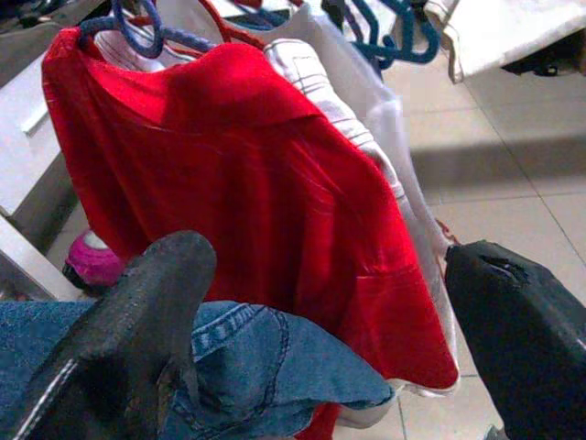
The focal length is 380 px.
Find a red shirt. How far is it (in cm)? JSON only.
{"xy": [275, 182], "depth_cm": 26.0}
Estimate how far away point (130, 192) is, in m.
0.347
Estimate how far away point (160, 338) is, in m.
0.070
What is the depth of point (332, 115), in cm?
24.3
